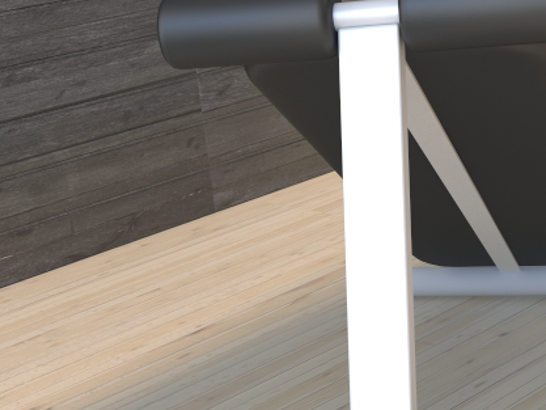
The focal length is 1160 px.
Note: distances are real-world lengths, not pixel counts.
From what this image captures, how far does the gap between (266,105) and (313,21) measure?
6.96 ft

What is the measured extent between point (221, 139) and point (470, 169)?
5.22 feet

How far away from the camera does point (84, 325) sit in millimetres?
2439

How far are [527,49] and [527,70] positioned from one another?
0.17 ft

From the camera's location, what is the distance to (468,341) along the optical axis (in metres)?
2.13

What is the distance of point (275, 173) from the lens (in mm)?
3302

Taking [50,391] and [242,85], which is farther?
[242,85]

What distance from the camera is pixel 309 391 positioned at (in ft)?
6.56

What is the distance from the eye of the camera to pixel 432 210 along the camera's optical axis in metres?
1.84

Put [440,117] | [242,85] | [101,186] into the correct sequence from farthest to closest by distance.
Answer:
[242,85]
[101,186]
[440,117]

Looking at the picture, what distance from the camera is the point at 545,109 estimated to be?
1.36 m

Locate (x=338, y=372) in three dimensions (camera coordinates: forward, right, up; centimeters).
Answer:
(206, 12, -30)

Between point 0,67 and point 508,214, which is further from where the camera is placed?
point 0,67

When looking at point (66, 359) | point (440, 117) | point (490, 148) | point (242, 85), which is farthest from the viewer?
point (242, 85)

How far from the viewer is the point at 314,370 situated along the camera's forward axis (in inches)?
82.0

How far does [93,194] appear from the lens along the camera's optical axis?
9.49ft

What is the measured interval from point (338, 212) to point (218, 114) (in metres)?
0.43

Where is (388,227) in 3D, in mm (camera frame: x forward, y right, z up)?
(1142, 113, -22)

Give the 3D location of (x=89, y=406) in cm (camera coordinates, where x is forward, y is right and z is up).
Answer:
(204, -32, -35)

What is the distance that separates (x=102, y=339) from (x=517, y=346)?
2.70ft

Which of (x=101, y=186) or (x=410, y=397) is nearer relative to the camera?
(x=410, y=397)

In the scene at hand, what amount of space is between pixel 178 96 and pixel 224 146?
0.69 feet

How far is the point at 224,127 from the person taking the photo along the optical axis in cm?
315
